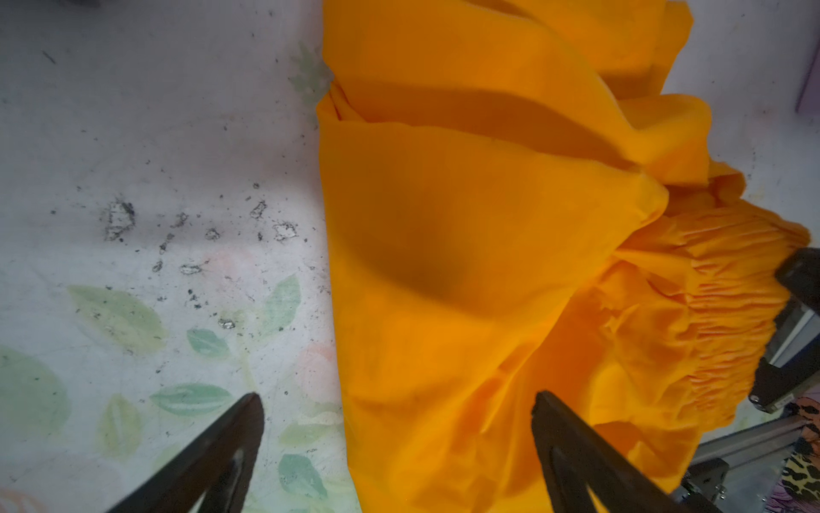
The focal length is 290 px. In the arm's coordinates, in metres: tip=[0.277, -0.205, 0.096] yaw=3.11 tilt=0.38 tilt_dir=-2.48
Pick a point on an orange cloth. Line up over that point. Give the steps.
Orange cloth: pixel (551, 248)
Where the gripper would land: (371, 346)
Offset right in the picture: about 0.071 m
Offset up in the picture: about 0.044 m
Picture right, in the arm's axes = (cos(yaw), sin(yaw)) = (cos(3.11), sin(3.11)) = (-1.000, 0.032)
Picture up, in the arm's axes = (-sin(yaw), cos(yaw)) = (-0.032, -1.000)
Move = offset right * picture right + offset up * picture up = 0.071 * (-1.000, 0.032) + 0.044 * (-0.032, -1.000) = (-0.072, -0.042) m
New position = tip + move = (0.277, -0.205) + (-0.072, -0.042) = (0.205, -0.247) m
Length of the move = sqrt((-0.072)^2 + (-0.042)^2) = 0.083 m
Lined up before moving (within 0.02 m)? 0.083 >= 0.02, so no
